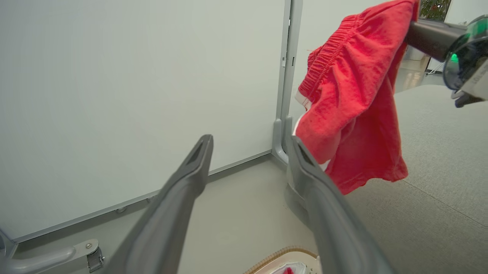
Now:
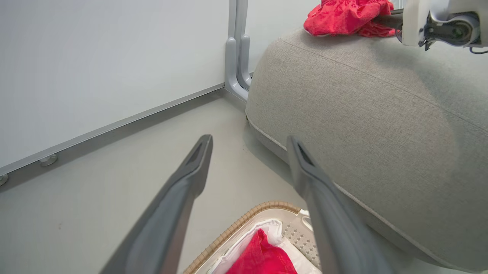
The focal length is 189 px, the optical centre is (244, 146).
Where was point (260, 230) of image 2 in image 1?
[289, 269]
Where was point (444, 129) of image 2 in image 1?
[421, 205]
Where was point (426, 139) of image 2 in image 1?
[410, 212]
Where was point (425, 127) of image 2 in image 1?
[407, 203]
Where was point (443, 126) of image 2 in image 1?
[420, 203]
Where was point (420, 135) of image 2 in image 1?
[405, 208]
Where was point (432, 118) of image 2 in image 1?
[412, 197]
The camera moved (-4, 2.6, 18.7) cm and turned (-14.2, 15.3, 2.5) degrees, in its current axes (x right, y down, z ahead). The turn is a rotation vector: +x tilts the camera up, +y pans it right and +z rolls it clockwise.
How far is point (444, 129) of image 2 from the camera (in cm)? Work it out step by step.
Same point in image 1: (421, 205)
Lens distortion: too large to triangulate
Estimated depth ≈ 24.3 cm
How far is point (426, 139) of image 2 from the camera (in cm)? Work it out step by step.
Same point in image 1: (410, 212)
Lens distortion: too large to triangulate
Estimated depth ≈ 25.5 cm
